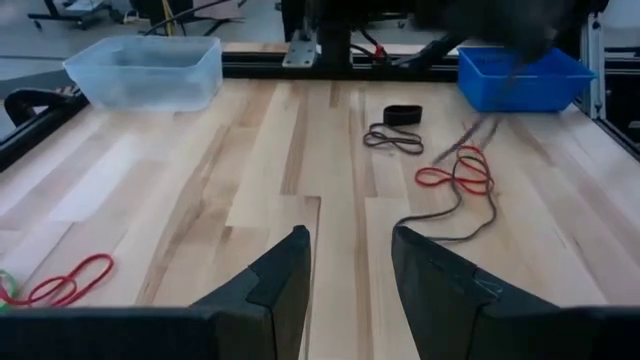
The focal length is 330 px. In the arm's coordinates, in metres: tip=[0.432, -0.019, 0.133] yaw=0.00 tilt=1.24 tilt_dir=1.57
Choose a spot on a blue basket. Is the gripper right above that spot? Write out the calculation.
Blue basket: pixel (554, 79)
Going straight down, the gripper lands: below the picture
Error right in the picture ≈ 0.290 m
Error up in the picture ≈ 0.335 m
Picture right, in the arm's axes = (cos(yaw), sin(yaw)) = (cos(0.00), sin(0.00)) = (1.000, 0.000)
Picture up, in the arm's axes = (-sin(yaw), cos(yaw)) = (0.000, 1.000)
Move = error right × picture right + error up × picture up = 0.290 × (1.000, 0.000) + 0.335 × (0.000, 1.000) = (0.290, 0.335) m
Target = tip + move = (0.432, -0.019) + (0.290, 0.335) = (0.722, 0.316) m
Distance to move = √(0.290² + 0.335²) = 0.443 m
Lined up (within 0.02 m)? 0.443 ≥ 0.02, so no
